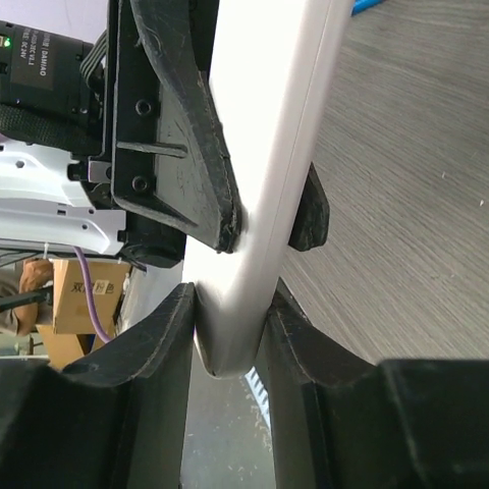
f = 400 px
Input: Measure the sideways offset of the remote at pixel [262, 182] from the jaws.
Output: Right by 0.9 cm
